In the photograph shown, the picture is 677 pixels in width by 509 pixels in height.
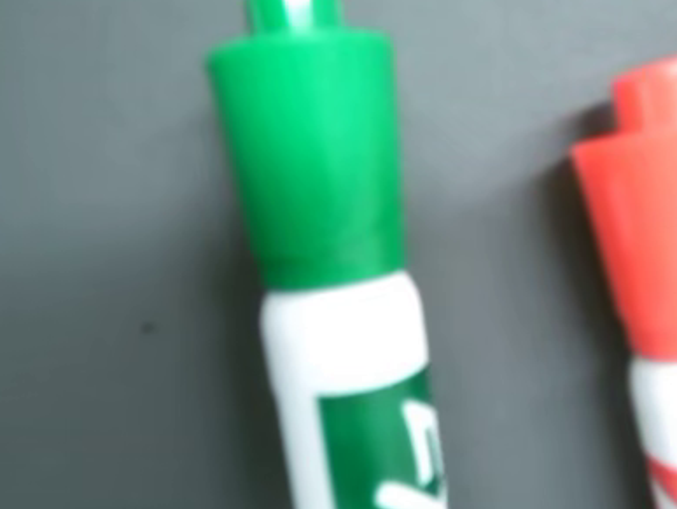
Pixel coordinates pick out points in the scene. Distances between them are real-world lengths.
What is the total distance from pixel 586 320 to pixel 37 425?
7.4cm

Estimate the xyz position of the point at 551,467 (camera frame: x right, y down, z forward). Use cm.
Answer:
(2.8, 2.9, 7.7)

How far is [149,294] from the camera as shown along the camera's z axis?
0.079m

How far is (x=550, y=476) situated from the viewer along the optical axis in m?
0.077

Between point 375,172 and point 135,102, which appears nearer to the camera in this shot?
point 375,172

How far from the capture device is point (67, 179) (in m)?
0.077

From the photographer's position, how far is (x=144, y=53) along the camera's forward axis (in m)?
0.073

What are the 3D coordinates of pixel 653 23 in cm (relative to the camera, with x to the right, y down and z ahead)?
(3.4, -2.5, 6.4)

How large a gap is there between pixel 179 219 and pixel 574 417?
0.182ft

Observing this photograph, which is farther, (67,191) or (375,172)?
(67,191)

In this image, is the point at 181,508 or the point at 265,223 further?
the point at 181,508

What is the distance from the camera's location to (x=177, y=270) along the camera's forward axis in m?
0.078

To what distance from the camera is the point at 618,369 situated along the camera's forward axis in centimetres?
7.3

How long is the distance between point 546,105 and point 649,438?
0.039 m

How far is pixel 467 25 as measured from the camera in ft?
0.219

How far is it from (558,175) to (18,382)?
0.242 ft

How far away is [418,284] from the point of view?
0.244ft

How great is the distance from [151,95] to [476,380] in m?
0.052

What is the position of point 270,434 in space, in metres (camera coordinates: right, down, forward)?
(-0.009, 0.024, 0.082)

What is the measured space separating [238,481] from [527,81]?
6.4cm

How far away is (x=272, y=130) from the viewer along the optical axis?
0.170ft
